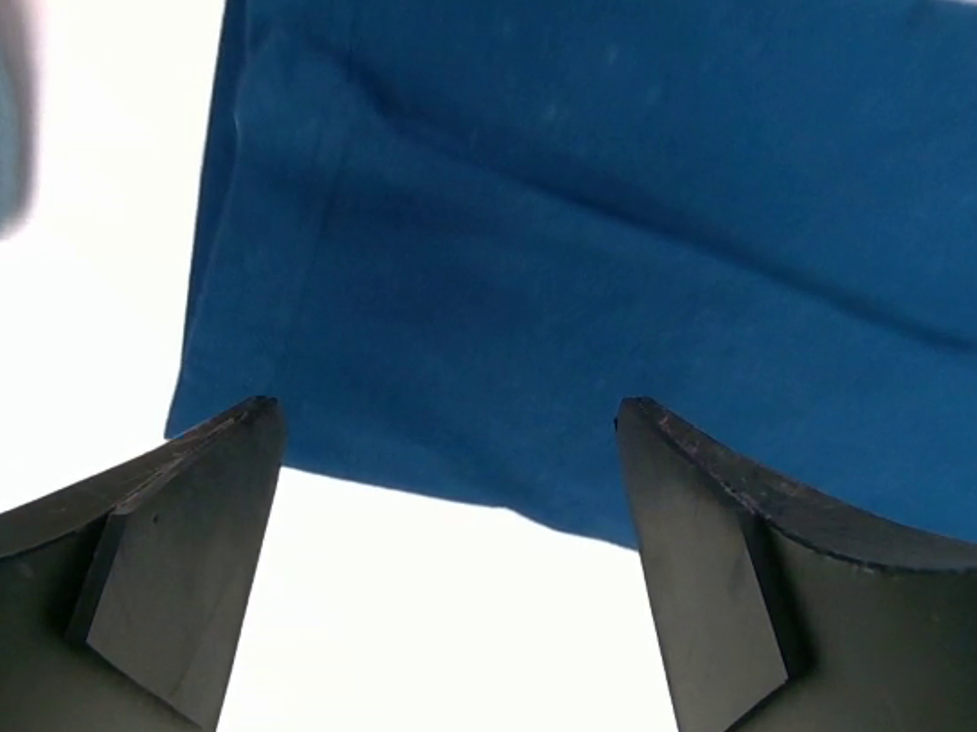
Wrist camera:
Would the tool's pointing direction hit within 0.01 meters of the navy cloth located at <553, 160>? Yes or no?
no
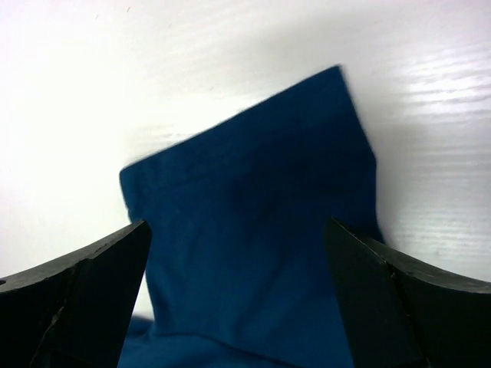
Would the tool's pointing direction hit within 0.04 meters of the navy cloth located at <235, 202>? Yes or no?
yes
